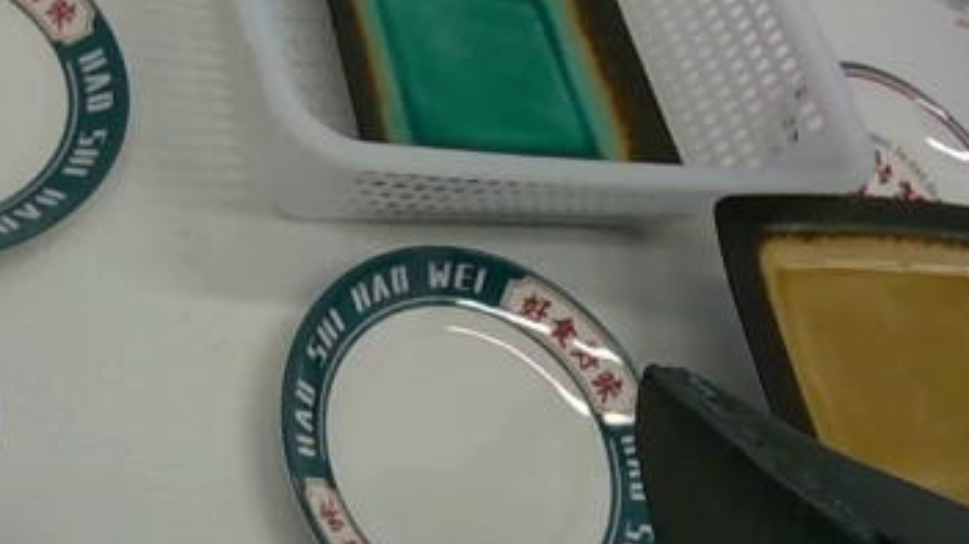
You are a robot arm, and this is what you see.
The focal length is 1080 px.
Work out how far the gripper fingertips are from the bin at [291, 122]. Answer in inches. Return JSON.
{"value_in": 11.4}
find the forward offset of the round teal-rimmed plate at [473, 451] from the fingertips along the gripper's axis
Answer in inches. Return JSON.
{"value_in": 6.6}
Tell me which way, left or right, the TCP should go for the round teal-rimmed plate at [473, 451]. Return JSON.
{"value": "right"}
